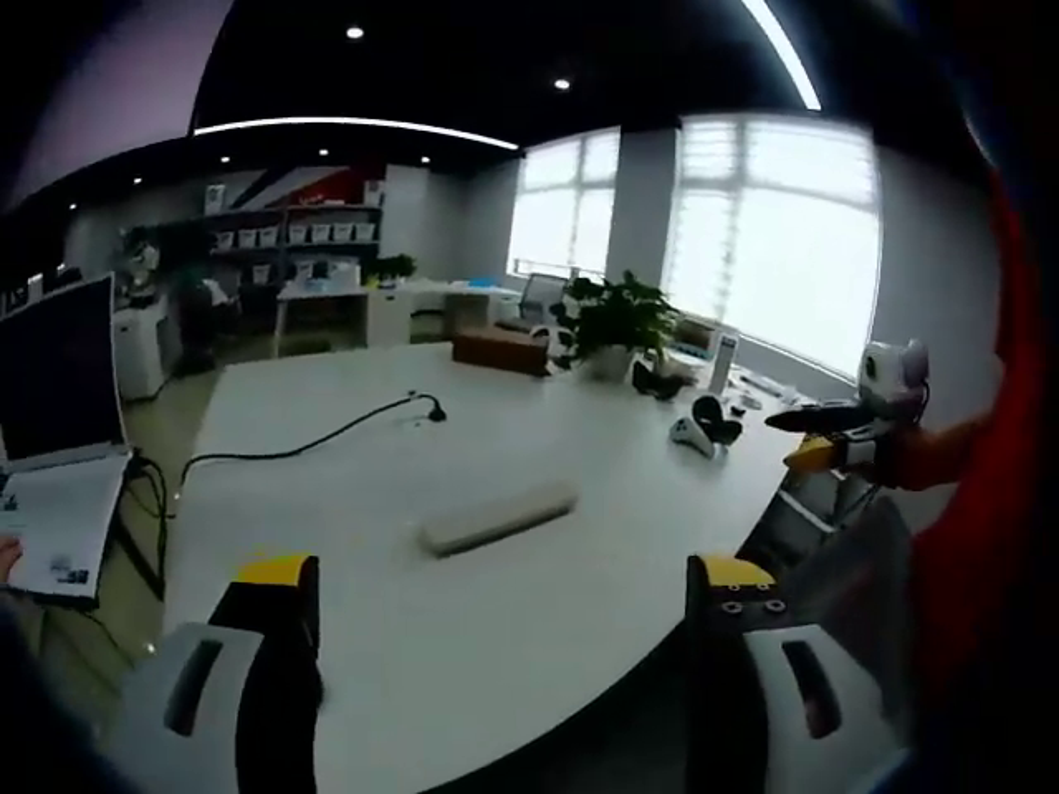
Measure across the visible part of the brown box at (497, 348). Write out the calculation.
Physical size ≈ 30.3 cm
Edge pixels: (453, 341), (546, 357)
Apparent size = √((546 - 453)² + (357 - 341)²) = 94 px
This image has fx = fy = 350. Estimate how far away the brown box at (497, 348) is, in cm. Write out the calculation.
Depth = focal length · physical size / apparent size = 350 · 30.3 / 94 = 112.8 cm
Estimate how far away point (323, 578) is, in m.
0.33
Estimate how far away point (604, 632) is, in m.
0.32
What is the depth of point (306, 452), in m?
0.55
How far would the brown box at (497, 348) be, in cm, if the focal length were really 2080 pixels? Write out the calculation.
Depth = focal length · physical size / apparent size = 2080 · 30.3 / 94 = 670.5 cm
